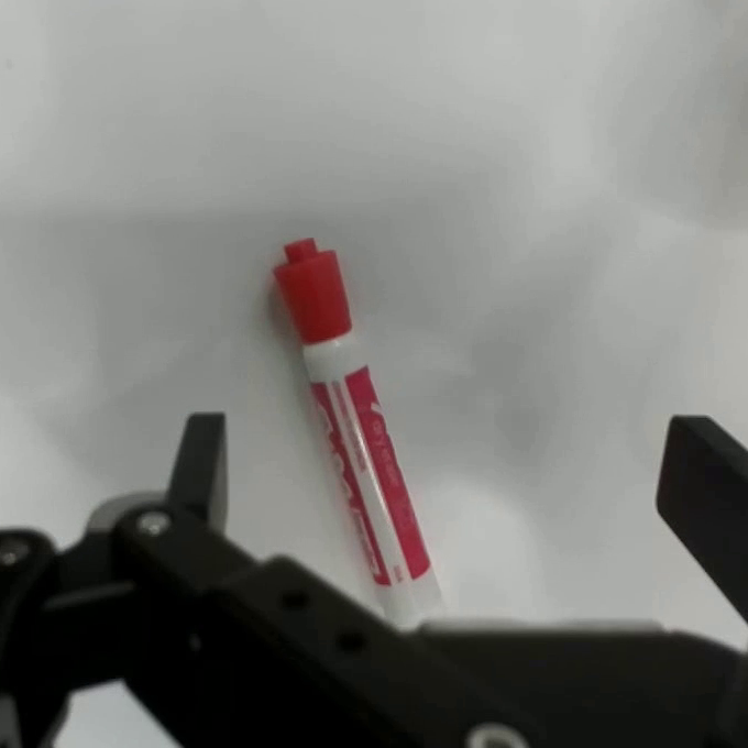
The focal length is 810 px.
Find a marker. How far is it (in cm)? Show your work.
Pixel: (309, 276)
Edges: (328, 441), (385, 424)
Apparent size = √((385 - 328)² + (441 - 424)²) = 59 px
Physical size ≈ 1.7 cm
Depth = focal length × physical size / apparent size = 810 × 1.7 / 59 = 23.3 cm
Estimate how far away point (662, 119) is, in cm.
22.6
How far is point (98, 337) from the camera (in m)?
0.245
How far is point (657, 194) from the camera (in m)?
0.230
